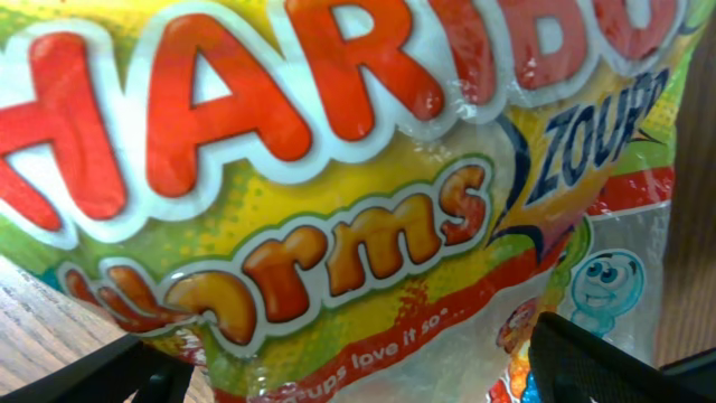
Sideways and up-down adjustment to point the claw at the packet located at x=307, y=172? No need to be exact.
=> 0 inches left and 2 inches up
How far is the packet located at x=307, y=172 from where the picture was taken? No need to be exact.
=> Approximately 2 inches
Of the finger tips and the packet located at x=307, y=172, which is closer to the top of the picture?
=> The packet located at x=307, y=172
